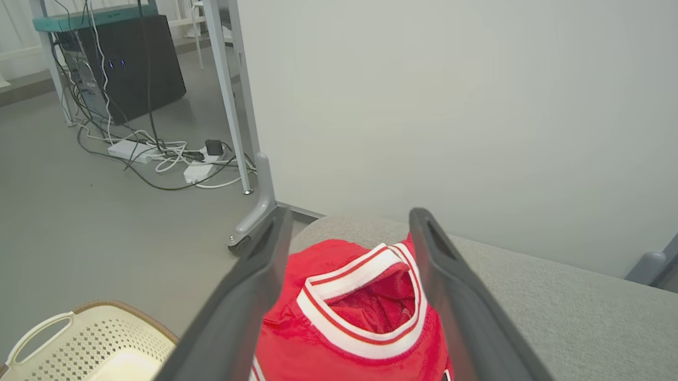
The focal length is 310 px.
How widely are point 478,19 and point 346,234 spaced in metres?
0.418

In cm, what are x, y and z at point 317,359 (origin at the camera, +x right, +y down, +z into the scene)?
(-1.5, 11.6, 20.9)

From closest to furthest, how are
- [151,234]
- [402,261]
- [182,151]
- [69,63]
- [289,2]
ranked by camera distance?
[402,261], [289,2], [151,234], [182,151], [69,63]

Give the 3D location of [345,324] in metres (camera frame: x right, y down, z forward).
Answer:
(0.005, 0.101, 0.229)

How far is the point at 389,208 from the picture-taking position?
31.19 inches

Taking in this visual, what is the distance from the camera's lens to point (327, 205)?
2.928ft

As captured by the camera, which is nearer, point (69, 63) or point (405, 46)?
point (405, 46)

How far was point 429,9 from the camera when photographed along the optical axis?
0.525 meters

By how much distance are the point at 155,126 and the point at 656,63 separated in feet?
6.301

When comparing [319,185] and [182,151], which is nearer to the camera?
[319,185]

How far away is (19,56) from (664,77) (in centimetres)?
294.4

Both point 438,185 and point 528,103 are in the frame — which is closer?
point 528,103

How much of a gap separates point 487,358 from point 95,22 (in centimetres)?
199.8

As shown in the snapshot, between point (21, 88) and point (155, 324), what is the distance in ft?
7.877

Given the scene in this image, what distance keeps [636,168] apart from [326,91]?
61.7cm

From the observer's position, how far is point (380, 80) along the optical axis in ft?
2.072

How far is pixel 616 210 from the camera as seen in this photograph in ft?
1.784

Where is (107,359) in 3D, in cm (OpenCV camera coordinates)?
(-48.2, 35.2, 64.8)

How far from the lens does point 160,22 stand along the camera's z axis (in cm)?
174.4

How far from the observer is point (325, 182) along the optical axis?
0.850m

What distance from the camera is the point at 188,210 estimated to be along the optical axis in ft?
3.533

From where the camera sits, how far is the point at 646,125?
45.8 cm

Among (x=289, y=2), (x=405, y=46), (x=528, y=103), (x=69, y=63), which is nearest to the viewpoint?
(x=528, y=103)
